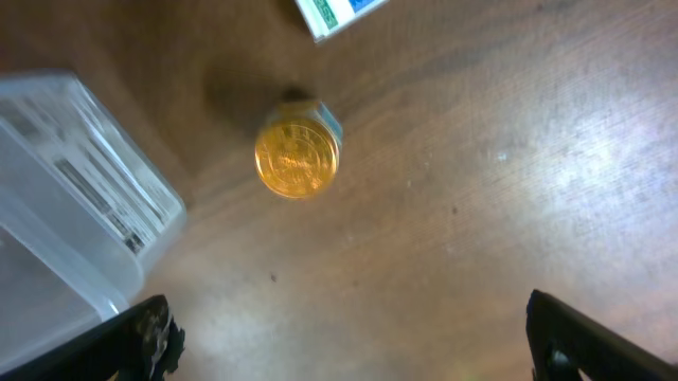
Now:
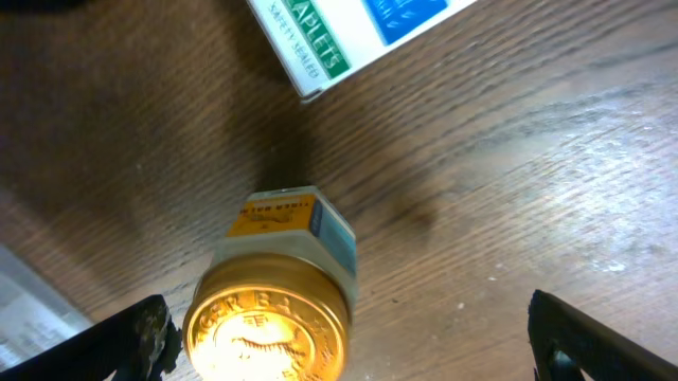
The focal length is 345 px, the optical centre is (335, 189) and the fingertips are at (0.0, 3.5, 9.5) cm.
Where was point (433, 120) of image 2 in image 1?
[387, 59]
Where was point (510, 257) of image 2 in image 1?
[436, 150]
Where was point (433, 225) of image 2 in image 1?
[388, 127]
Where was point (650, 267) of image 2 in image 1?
[522, 157]
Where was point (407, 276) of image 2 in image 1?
[374, 161]
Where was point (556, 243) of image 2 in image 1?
[463, 141]
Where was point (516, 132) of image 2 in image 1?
[434, 69]
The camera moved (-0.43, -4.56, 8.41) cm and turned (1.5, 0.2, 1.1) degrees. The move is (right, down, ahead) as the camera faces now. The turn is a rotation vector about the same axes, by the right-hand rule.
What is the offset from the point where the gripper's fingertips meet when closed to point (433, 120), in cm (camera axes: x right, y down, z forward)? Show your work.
In image 1: (387, 59)
Lens distortion: small
Corrected for the turn = (387, 59) rotated by (-1.5, -0.2, -1.1) degrees = (383, 68)
Shift in y = 68 - 120 = -52 px
Pixels from centre = 68 - 189 = -121 px
Depth = (focal length * move down - pixels from centre * move ahead) / shift = (345 * (-4.56) - (-121) * 8.41) / (-52) = (-1573.2 - (-1017.61)) / (-52) = -555.59 / (-52) = 10.7 cm
Right of the camera = (x - centre x) * depth / focal length = (433 - 335) * 10.7 / 345 = 3.0 cm
Down from the camera = (y - centre y) * depth / focal length = (120 - 189) * 10.7 / 345 = -2.1 cm
From the fingertips = (right, down, depth) - fingertips = (3.0, -2.1, 10.7) - (0.0, 3.5, 9.5) = (3.0, -5.6, 1.2) cm
If I closed now, would that point be between the fingertips? no
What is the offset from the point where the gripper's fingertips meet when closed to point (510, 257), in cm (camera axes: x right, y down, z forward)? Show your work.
In image 1: (436, 150)
Lens distortion: small
Corrected for the turn = (436, 150) rotated by (-1.5, -0.2, -1.1) degrees = (434, 157)
Shift in y = 157 - 257 = -100 px
Pixels from centre = 157 - 189 = -32 px
Depth = (focal length * move down - pixels from centre * move ahead) / shift = (345 * (-4.56) - (-32) * 8.41) / (-100) = (-1573.2 - (-269.12)) / (-100) = -1304.08 / (-100) = 13.0 cm
Right of the camera = (x - centre x) * depth / focal length = (510 - 335) * 13.0 / 345 = 6.6 cm
Down from the camera = (y - centre y) * depth / focal length = (257 - 189) * 13.0 / 345 = 2.6 cm
From the fingertips = (right, down, depth) - fingertips = (6.6, 2.6, 13.0) - (0.0, 3.5, 9.5) = (6.6, -0.9, 3.5) cm
If I closed now, would that point be between the fingertips? no
